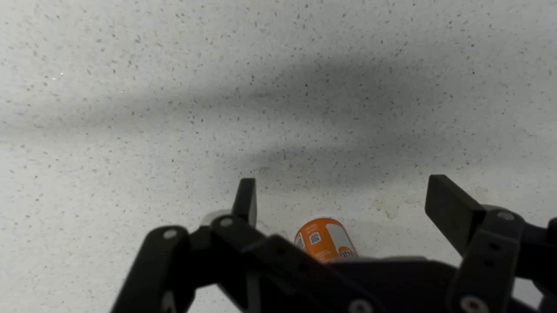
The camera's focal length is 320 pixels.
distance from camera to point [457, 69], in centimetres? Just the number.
28.3

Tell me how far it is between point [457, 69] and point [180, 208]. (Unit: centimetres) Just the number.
28.1

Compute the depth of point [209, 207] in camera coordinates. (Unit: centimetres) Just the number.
30.4

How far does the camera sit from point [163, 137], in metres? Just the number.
0.267

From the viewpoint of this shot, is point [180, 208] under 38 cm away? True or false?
True

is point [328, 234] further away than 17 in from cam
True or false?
False

